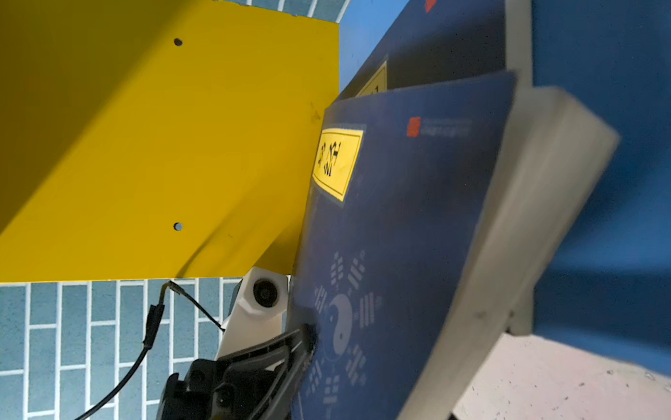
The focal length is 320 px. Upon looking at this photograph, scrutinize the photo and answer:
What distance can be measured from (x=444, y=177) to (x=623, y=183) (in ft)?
0.134

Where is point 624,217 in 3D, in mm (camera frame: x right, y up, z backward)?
(69, -2, -80)

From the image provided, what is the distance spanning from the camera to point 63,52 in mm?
220

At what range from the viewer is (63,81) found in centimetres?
21.9

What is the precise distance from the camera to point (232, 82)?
0.255 meters

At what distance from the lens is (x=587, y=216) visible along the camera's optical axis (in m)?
0.088

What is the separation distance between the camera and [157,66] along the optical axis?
0.783ft

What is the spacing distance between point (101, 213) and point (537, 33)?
0.257 meters

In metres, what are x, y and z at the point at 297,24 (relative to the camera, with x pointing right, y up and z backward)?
(-0.032, 0.140, -0.275)

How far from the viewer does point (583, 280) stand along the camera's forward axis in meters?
0.088

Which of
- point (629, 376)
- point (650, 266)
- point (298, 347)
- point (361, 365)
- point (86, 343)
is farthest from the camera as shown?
point (86, 343)

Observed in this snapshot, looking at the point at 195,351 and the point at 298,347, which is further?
the point at 195,351

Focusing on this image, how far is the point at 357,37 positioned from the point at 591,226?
0.204 m

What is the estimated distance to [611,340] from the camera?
81mm

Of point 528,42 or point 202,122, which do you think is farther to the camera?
point 202,122

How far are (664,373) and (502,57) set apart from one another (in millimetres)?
85

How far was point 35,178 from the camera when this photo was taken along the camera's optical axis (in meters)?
0.209

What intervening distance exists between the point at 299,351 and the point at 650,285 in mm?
118

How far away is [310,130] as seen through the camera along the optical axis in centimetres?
27.2

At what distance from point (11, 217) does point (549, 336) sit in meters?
0.295

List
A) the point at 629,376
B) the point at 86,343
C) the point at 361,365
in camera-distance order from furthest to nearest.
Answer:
the point at 86,343 → the point at 629,376 → the point at 361,365

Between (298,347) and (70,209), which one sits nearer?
(298,347)

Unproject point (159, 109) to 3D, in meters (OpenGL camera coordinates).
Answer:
(-0.129, 0.067, -0.237)
